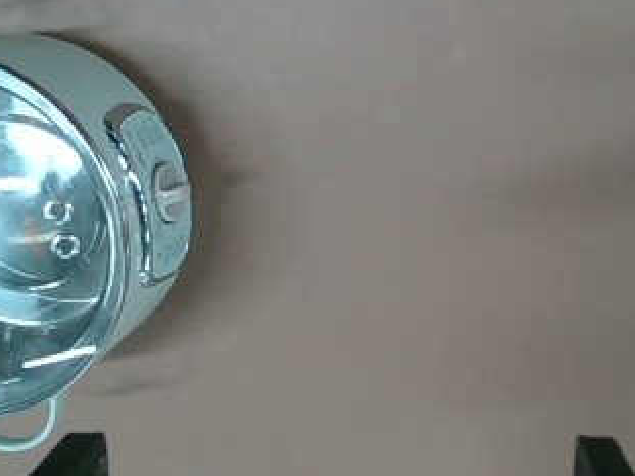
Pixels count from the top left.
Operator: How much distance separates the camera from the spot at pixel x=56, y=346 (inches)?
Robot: Roughly 21.7 in.
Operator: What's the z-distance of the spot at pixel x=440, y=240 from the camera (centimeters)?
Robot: Roughly 60.6 cm.
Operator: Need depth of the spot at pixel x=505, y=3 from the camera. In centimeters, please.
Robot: Roughly 55.1 cm.
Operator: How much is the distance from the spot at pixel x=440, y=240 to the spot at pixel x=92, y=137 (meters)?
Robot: Roughly 0.264 m.
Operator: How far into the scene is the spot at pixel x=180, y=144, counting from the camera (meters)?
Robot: Roughly 0.618 m.
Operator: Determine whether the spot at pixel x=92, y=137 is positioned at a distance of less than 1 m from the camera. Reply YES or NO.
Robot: YES.
